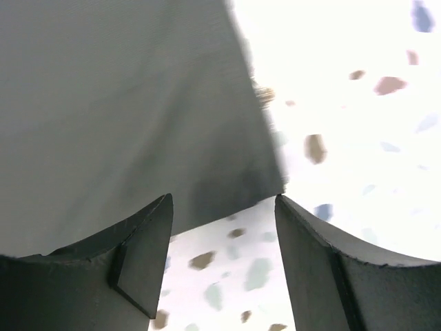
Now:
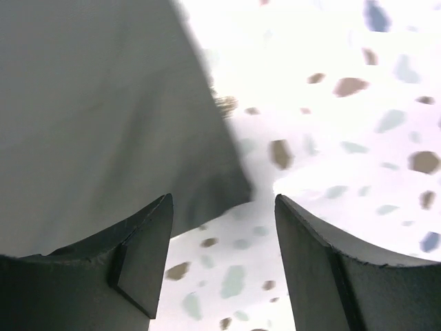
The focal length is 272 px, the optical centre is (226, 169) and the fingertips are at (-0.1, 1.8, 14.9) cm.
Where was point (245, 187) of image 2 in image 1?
[278, 179]
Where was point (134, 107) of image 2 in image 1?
[171, 93]
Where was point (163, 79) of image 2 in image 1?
[204, 66]
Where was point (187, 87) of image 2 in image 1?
[227, 75]
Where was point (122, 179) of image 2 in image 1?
[153, 167]
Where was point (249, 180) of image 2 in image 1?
[281, 172]
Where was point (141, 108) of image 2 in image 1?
[179, 95]
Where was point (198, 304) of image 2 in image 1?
[219, 295]
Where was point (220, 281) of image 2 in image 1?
[244, 273]
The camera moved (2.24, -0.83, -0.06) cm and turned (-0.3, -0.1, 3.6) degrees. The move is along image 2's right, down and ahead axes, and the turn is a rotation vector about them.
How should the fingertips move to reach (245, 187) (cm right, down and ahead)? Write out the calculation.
Same point in image 1: (278, 179)
Lens distortion: small
With the camera's turn undone = (278, 179) rotated by (0.3, 0.1, -3.6) degrees = (279, 174)
Parallax in x = 279 − 245 = 34 px
Pixels from centre = 279 − 226 = 53 px
Depth = (focal length × move right − pixels from centre × move ahead) / parallax = (272 × 2.24 − 53 × (-0.06)) / 34 = (609.28 − (-3.18)) / 34 = 612.46 / 34 = 18.0 cm
Right of the camera = (x − centre x) × depth / focal length = (245 − 226) × 18.0 / 272 = 1.3 cm
Down from the camera = (y − centre y) × depth / focal length = (187 − 169) × 18.0 / 272 = 1.2 cm
Offset = (right, down, depth) − fingertips = (1.3, 1.2, 18.0) − (-0.1, 1.8, 14.9) = (1.4, -0.6, 3.1) cm
Between the fingers? no
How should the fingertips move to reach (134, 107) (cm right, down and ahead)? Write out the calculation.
Same point in image 1: (171, 93)
Lens distortion: small
With the camera's turn undone = (171, 93) rotated by (0.3, 0.1, -3.6) degrees = (167, 95)
Parallax in x = 167 − 134 = 33 px
Pixels from centre = 167 − 226 = -59 px
Depth = (focal length × move right − pixels from centre × move ahead) / parallax = (272 × 2.24 − (-59) × (-0.06)) / 33 = (609.28 − 3.54) / 33 = 605.74 / 33 = 18.4 cm
Right of the camera = (x − centre x) × depth / focal length = (134 − 226) × 18.4 / 272 = -6.2 cm
Down from the camera = (y − centre y) × depth / focal length = (107 − 169) × 18.4 / 272 = -4.2 cm
Offset = (right, down, depth) − fingertips = (-6.2, -4.2, 18.4) − (-0.1, 1.8, 14.9) = (-6.1, -6.0, 3.5) cm
Between the fingers? no
